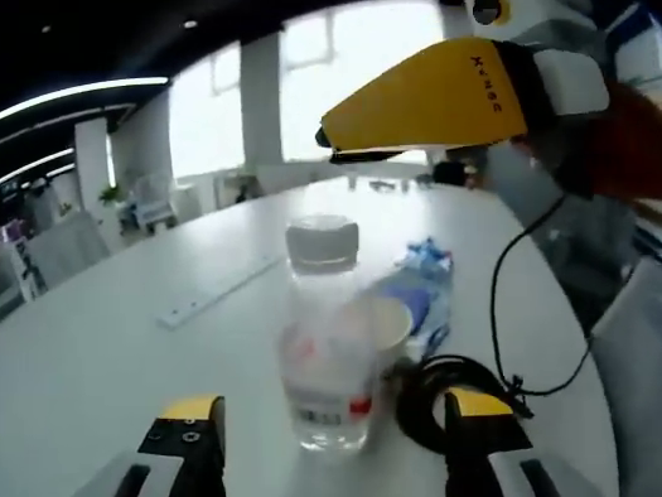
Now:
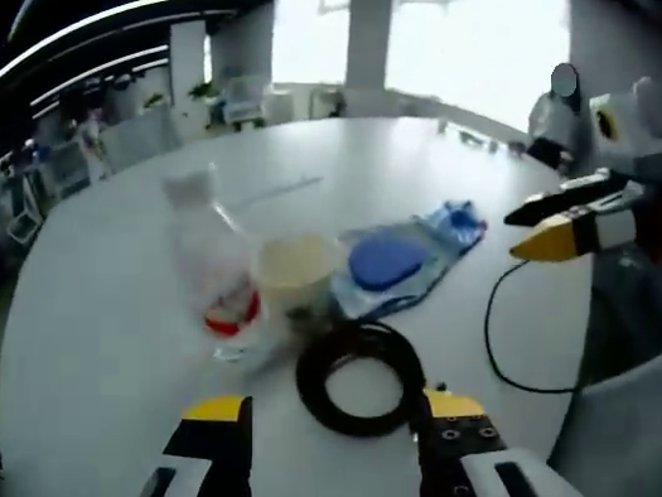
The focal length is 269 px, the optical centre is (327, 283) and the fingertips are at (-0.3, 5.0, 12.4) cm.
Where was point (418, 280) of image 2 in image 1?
[436, 313]
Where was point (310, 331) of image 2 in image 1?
[392, 389]
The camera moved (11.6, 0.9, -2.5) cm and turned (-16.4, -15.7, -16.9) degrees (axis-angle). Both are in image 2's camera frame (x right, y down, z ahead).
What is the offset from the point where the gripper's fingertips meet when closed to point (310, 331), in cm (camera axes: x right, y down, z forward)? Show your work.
Match in image 1: (392, 389)
Lens distortion: small
Without the rotation = (392, 389) rotated by (16.4, 15.7, 16.9) degrees = (444, 338)
Parallax in x = 444 - 310 = 134 px
Pixels from centre = 444 - 327 = 117 px
Depth = (focal length * move right - pixels from centre * move ahead) / parallax = (269 * 11.6 - 117 * (-2.5)) / 134 = (3120.4 - (-292.5)) / 134 = 3412.9 / 134 = 25.5 cm
Right of the camera = (x - centre x) * depth / focal length = (310 - 327) * 25.5 / 269 = -1.6 cm
Down from the camera = (y - centre y) * depth / focal length = (331 - 283) * 25.5 / 269 = 4.6 cm
From the fingertips = (right, down, depth) - fingertips = (-1.6, 4.6, 25.5) - (-0.3, 5.0, 12.4) = (-1.3, -0.4, 13.1) cm
Would the fingertips close on that exact spot? no
